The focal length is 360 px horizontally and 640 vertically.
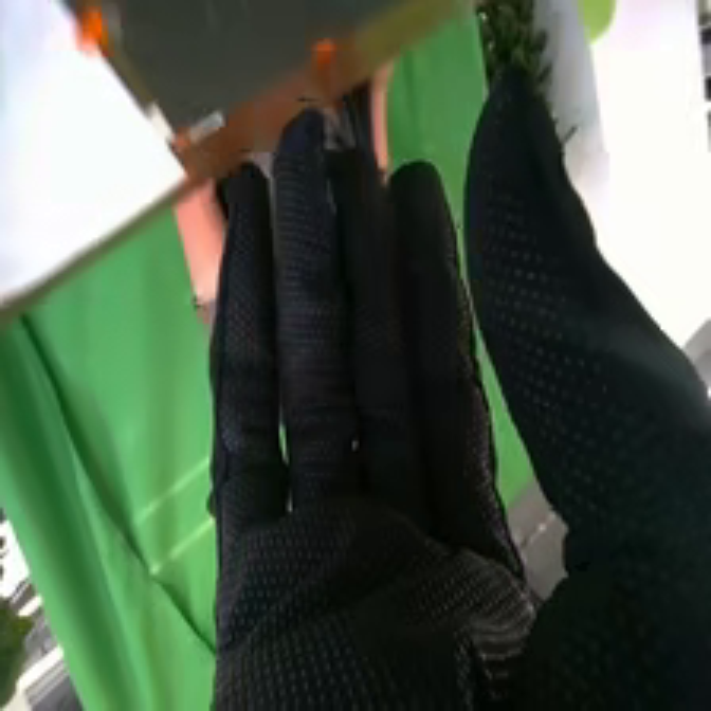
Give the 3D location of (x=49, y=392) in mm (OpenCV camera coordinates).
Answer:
(-1041, 74, 1193)

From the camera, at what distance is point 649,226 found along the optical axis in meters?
2.437

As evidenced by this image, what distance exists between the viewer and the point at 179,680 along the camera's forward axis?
4.336 feet

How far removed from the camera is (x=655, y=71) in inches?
92.97

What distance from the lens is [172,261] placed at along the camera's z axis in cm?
126.4

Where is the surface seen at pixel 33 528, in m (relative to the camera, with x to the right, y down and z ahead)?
(-1.080, 0.328, 1.180)

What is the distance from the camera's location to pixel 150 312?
124.7 cm

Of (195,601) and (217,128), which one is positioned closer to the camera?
(217,128)

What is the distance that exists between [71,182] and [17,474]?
1350 mm

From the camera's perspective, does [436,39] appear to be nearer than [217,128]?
No

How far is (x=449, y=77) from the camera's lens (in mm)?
1382

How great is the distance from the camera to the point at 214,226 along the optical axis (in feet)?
2.234

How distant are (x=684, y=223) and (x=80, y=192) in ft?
11.105

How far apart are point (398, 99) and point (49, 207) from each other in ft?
3.972

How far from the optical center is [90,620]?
1254 mm

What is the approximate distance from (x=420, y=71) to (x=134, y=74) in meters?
1.301

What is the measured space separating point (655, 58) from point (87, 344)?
10.780 ft

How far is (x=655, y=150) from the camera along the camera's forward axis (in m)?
2.408

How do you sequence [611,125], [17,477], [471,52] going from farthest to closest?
[611,125], [471,52], [17,477]

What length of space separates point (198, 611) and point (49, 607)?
47.0cm

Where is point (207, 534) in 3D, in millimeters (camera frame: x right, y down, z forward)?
(-568, 385, 1342)

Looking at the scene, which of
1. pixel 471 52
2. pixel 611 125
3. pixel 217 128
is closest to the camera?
pixel 217 128
